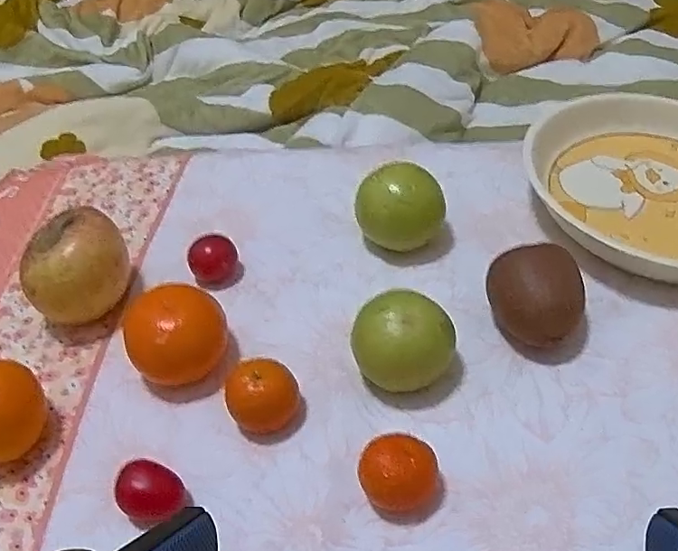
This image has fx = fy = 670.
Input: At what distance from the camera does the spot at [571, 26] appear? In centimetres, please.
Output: 100 centimetres
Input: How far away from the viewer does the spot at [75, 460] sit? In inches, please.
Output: 13 inches
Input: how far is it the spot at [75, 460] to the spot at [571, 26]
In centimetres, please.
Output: 98 centimetres
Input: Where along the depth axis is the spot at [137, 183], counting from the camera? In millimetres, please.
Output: 519 millimetres
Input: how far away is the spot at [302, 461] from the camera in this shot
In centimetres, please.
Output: 33 centimetres
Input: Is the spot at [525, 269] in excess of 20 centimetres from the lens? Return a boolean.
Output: true
